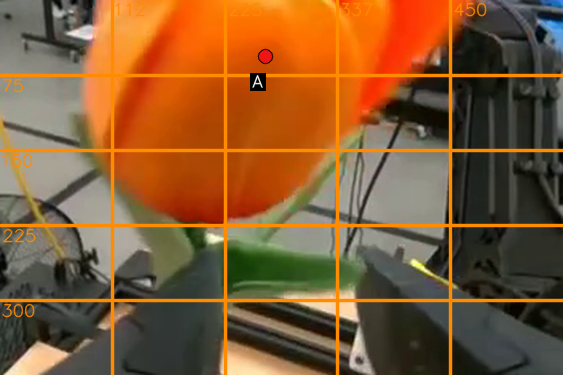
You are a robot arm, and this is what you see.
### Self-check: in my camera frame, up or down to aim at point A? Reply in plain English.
Up, in the image.

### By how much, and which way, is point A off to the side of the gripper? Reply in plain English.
0.2 inches to the left to line up with point A.

